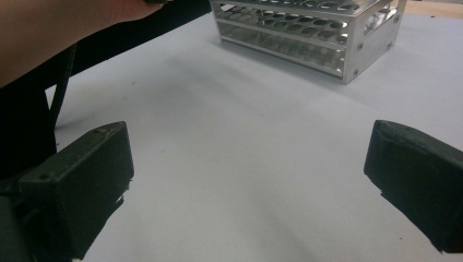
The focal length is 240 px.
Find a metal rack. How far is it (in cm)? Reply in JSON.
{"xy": [330, 35], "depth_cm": 25.1}
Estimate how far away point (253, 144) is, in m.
0.23
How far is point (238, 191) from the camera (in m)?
0.20
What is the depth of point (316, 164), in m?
0.20
